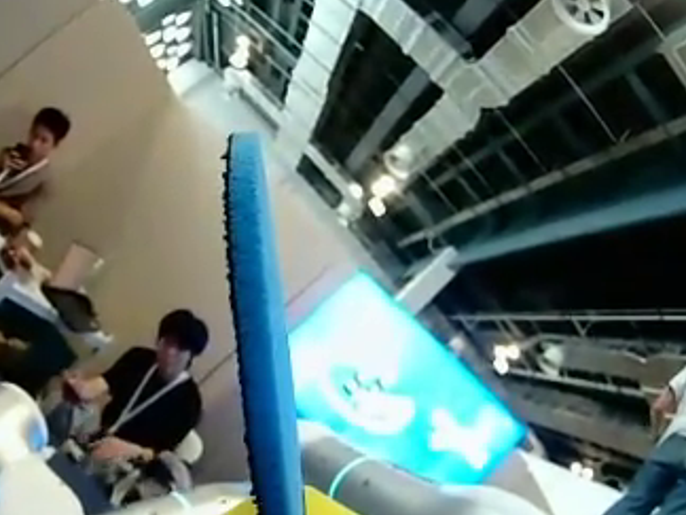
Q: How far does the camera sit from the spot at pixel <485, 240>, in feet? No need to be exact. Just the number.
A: 21
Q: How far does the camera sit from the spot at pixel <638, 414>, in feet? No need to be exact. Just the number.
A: 19
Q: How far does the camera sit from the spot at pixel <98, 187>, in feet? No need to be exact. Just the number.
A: 7
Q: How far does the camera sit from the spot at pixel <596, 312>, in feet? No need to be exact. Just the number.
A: 19
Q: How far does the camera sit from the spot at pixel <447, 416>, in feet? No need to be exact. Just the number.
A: 6
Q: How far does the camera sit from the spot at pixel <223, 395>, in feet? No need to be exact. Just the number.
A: 7
